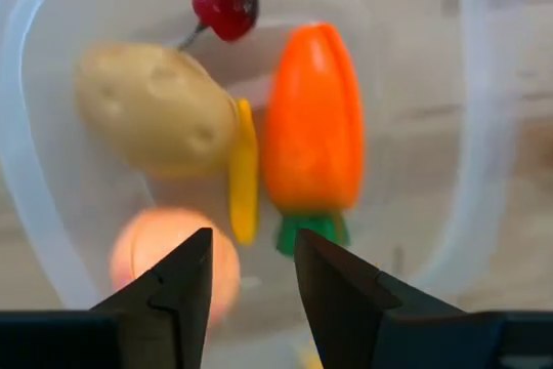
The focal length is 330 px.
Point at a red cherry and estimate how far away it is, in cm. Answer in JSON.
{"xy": [228, 15], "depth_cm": 11.6}
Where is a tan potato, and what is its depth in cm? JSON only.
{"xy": [153, 103], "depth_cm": 10.2}
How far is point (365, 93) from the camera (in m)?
0.161
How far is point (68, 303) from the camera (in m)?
0.173
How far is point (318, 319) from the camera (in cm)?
8.6
